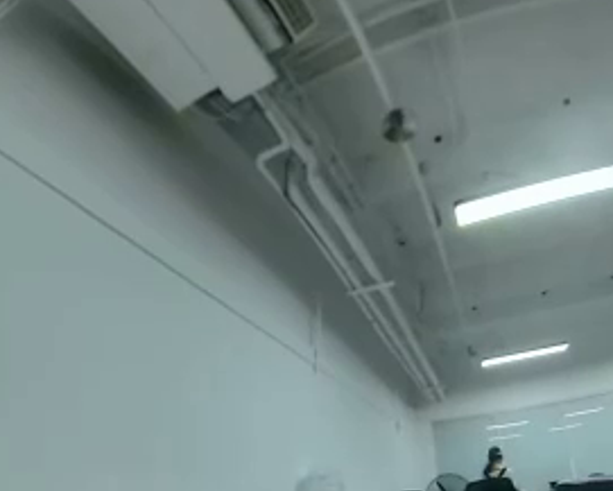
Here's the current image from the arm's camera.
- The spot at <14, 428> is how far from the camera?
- 69.9 centimeters
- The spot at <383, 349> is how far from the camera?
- 420.4 centimeters
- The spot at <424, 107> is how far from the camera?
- 260.7 centimeters
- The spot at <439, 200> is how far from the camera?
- 328.0 centimeters
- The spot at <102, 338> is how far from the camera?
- 110.0 centimeters
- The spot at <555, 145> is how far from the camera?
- 270.3 centimeters
